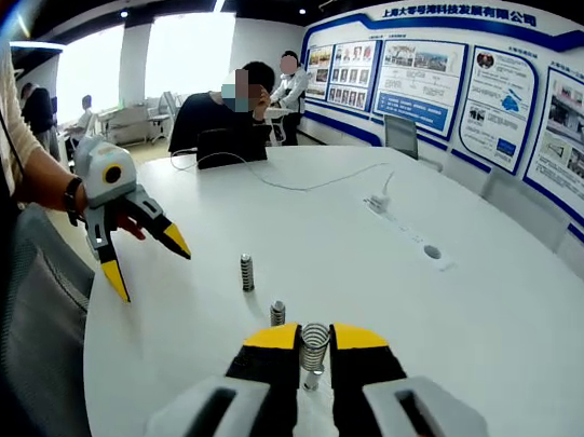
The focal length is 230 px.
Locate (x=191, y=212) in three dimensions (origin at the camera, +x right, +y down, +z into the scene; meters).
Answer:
(-0.207, -0.013, 0.437)

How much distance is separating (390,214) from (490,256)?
27.5 centimetres

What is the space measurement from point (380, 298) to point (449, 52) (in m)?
2.426

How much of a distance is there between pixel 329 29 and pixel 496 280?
13.985ft

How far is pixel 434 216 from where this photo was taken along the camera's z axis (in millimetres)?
505

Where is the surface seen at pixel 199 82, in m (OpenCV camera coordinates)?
(-1.808, -2.514, 3.470)

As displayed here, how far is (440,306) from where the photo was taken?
268 millimetres

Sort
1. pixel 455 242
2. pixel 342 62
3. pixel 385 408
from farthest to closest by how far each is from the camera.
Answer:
pixel 342 62, pixel 455 242, pixel 385 408

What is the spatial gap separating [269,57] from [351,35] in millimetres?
1858

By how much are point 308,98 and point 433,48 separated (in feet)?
9.209

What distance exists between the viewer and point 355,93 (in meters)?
2.791

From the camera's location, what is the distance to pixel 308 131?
4.205 metres

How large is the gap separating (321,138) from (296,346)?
4.063 metres

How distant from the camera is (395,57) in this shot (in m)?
1.976

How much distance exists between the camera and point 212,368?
19.1 cm

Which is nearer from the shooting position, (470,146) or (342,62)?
(470,146)

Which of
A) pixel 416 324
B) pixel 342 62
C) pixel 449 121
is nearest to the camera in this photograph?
pixel 416 324

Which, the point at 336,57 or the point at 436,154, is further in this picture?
the point at 336,57

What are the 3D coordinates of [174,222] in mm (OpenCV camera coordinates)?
(-230, 8, 402)

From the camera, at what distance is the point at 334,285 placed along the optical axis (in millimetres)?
307

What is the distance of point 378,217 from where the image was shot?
0.475 metres

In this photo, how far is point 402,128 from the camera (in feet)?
5.889

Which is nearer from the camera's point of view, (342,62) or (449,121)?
(449,121)
